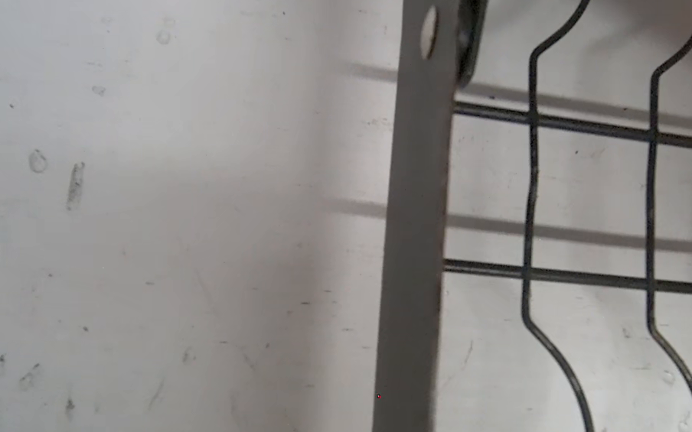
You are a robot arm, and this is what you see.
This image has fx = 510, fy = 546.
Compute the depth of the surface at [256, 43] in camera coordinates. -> 155 millimetres
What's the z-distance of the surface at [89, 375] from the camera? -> 131 millimetres
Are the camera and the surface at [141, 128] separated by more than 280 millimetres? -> No
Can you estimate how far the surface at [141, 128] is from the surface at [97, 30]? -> 28 millimetres
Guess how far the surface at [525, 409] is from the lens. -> 135 millimetres
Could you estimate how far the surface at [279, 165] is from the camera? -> 147 millimetres
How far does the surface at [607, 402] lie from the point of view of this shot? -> 136 millimetres
